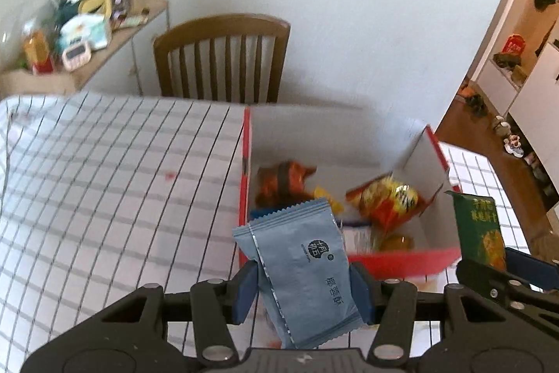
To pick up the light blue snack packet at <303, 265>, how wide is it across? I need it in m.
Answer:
About 0.049 m across.
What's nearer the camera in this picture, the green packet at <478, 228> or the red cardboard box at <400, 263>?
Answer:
The green packet, by the look of it.
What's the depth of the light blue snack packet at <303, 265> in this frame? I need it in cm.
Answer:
About 14.9 cm.
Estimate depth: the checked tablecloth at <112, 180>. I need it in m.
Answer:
Around 0.391 m.
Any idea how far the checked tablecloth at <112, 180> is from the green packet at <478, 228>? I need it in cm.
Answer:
Around 47.7 cm, point to point.
